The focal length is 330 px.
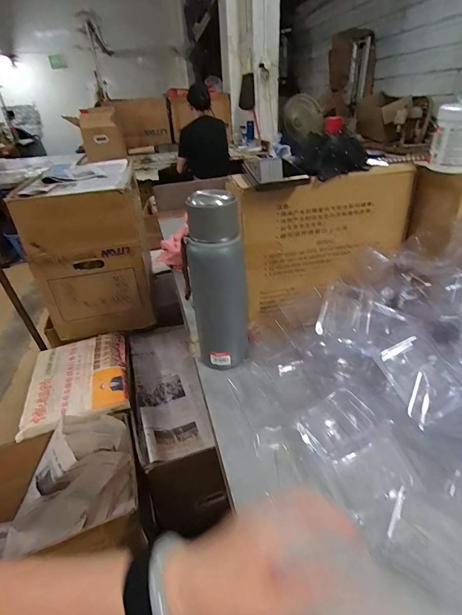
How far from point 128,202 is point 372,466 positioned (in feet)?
2.81

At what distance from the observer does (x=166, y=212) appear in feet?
4.79

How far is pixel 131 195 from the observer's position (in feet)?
3.08

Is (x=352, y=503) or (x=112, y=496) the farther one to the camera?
(x=112, y=496)

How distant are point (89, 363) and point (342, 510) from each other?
87.0 centimetres

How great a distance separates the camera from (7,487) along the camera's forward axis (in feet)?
3.11

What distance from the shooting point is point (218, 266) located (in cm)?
45.5

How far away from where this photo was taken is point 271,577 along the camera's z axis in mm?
229

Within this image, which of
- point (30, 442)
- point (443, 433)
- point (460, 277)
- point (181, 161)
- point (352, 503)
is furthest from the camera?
point (181, 161)

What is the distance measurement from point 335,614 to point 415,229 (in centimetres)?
53.4

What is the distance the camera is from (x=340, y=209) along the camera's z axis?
0.52 m

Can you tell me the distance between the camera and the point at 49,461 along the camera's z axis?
2.627 ft

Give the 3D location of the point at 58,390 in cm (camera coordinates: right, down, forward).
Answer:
(-49.2, 23.7, 93.1)

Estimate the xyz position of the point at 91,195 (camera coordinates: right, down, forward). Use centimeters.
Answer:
(-39.1, -31.4, 91.4)

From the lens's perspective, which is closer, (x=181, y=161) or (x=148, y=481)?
(x=148, y=481)

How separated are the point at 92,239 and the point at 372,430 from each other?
88.5cm

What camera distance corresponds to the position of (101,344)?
109.4cm

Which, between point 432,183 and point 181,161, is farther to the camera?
point 181,161

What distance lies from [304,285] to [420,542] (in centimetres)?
37.7

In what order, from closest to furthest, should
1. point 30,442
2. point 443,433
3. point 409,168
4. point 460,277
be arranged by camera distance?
point 443,433, point 460,277, point 409,168, point 30,442

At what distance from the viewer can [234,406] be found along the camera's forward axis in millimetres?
463

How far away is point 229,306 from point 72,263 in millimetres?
729

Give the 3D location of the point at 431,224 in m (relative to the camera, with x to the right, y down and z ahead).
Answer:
(0.321, -0.134, 0.522)
